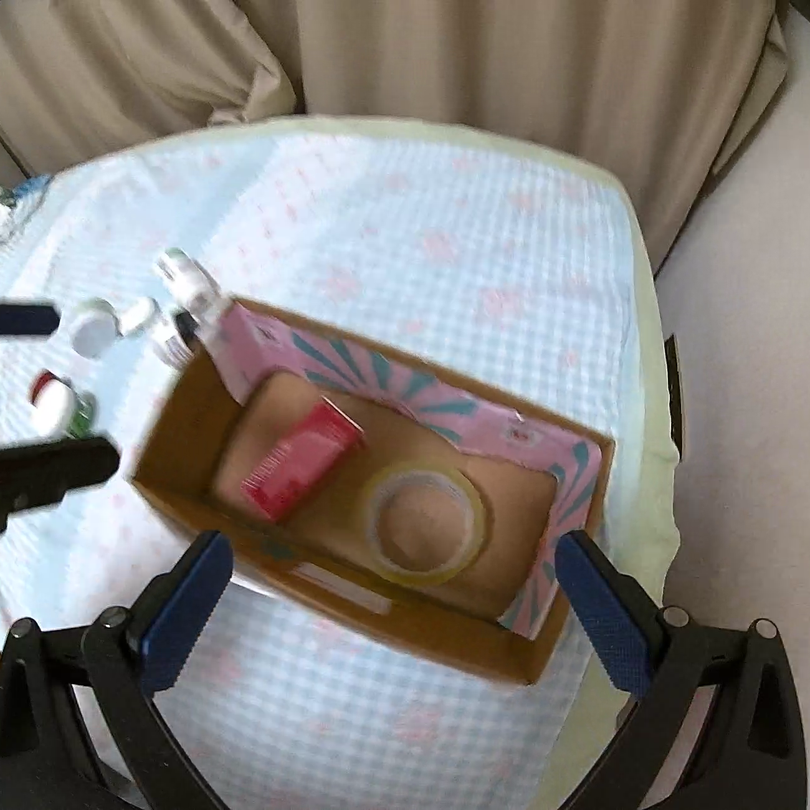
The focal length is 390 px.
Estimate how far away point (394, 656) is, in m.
0.260
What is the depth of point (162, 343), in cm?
34.1
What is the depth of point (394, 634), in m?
0.189
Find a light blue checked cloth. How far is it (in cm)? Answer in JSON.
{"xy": [390, 206], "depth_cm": 42.3}
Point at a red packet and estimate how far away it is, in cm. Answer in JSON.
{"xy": [300, 469], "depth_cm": 28.3}
